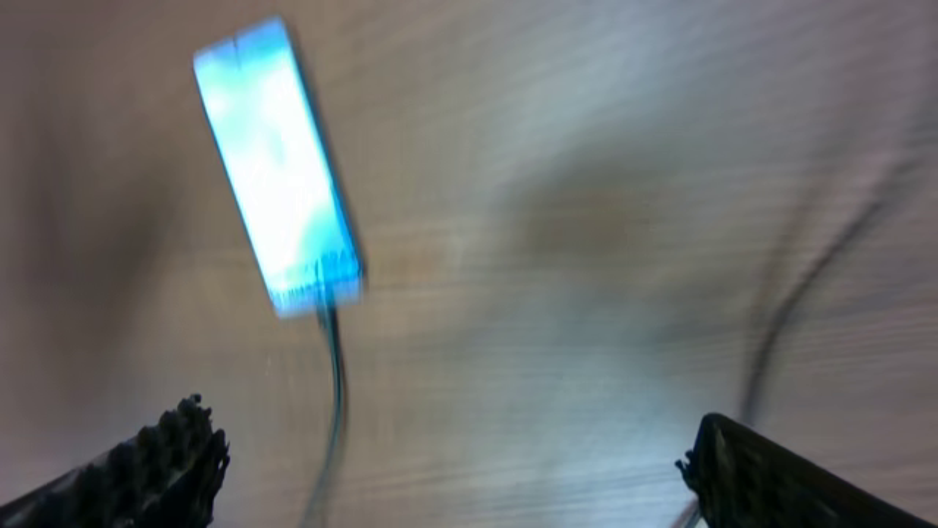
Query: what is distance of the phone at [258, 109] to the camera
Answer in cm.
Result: That's 30.5cm.
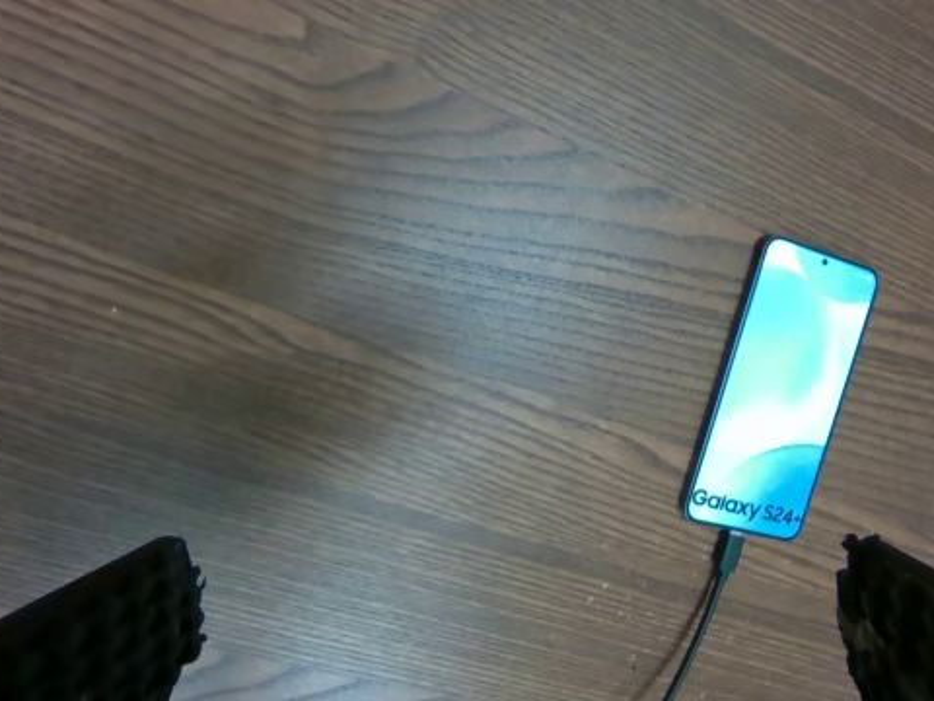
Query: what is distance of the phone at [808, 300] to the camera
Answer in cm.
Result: That's 33.6cm.
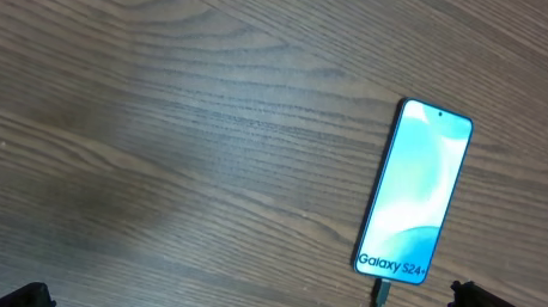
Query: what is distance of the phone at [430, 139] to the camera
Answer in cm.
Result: That's 33.6cm.
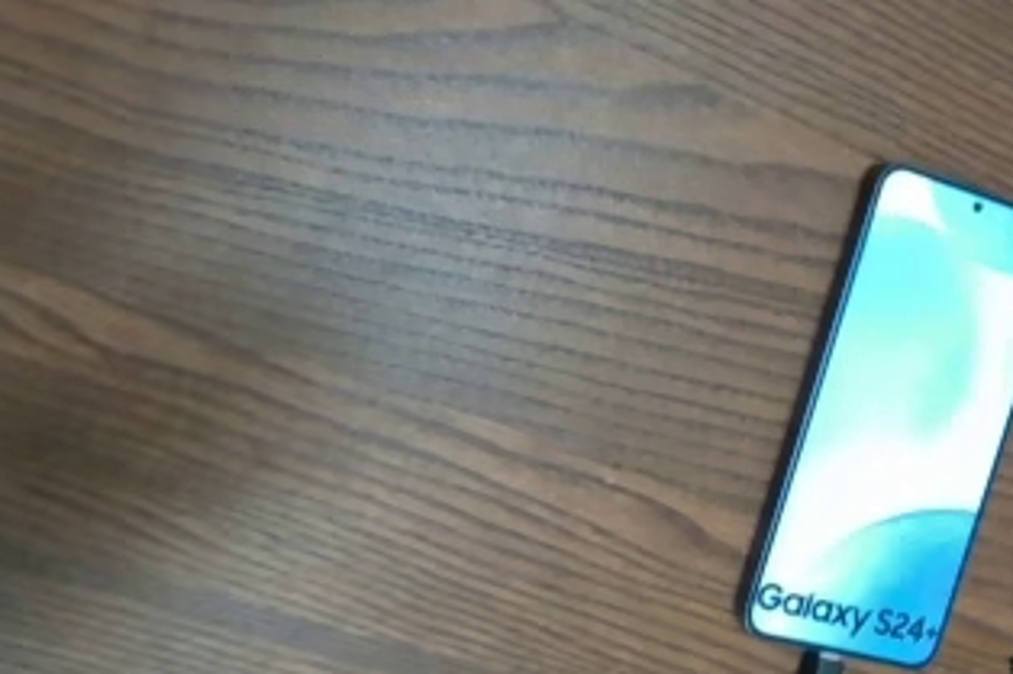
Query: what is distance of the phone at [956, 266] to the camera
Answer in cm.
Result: That's 33.6cm.
